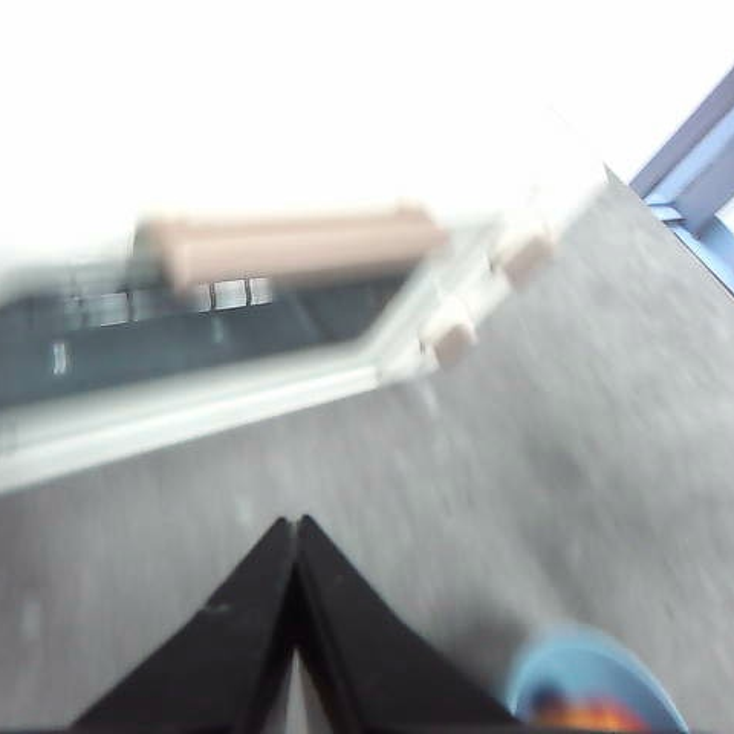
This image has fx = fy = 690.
Query: Checking alignment with the bowl @ <591, 685>: does the arm go left or right?
Result: Aligning the TCP with the bowl @ <591, 685> requires a shift to the right.
Query: Forward distance along the approach axis, fingertips to the bowl @ <591, 685>? Round it.
Result: Looking down the gripper's axis, the fingertips are behind the bowl @ <591, 685> by 20 centimetres.
Query: Up or down, in the image from the gripper's camera, to point the fingers at the bowl @ <591, 685>?
Result: In the wrist camera image, pointing straight at the bowl @ <591, 685> requires the gripper to move down.
